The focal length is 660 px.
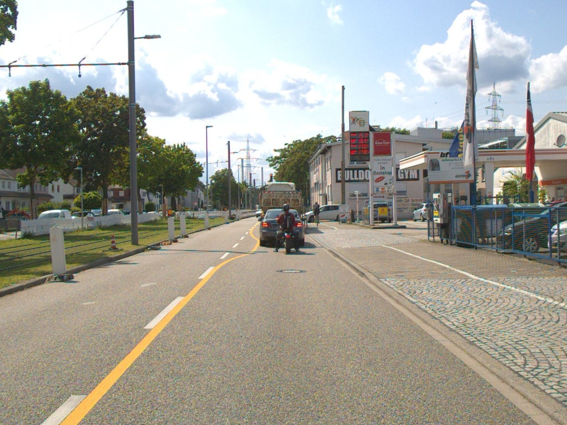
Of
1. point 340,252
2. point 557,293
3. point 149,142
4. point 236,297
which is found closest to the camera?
point 557,293

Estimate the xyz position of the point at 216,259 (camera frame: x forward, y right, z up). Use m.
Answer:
(19.75, -2.02, -1.35)

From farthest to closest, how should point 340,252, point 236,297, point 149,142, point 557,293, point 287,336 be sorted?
point 149,142 > point 340,252 > point 236,297 > point 557,293 > point 287,336

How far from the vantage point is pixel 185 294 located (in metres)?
11.5

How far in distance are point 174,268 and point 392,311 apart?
352 inches

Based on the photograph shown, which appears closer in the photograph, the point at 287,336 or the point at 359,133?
the point at 287,336

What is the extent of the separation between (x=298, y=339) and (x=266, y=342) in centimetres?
42

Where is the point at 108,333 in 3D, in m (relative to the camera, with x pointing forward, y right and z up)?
(8.07, -2.14, -1.41)

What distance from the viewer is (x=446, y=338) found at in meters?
7.80

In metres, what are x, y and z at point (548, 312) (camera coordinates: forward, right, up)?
(8.76, 3.55, -1.27)

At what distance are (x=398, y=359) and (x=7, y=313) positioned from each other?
260 inches

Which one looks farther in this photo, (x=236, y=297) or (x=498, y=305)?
(x=236, y=297)

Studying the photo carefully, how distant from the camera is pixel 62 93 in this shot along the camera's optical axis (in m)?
41.9

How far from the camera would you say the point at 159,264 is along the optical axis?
1930 cm

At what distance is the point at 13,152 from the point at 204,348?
36.9 m

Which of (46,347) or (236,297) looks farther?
(236,297)

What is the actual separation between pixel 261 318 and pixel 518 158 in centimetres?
4125

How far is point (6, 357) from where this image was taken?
22.7 feet

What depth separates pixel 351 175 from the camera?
67.8 metres

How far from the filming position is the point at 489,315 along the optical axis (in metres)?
8.83

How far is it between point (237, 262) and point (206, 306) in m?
8.87

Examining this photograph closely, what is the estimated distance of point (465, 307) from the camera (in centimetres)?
962

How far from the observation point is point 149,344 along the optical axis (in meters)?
7.33
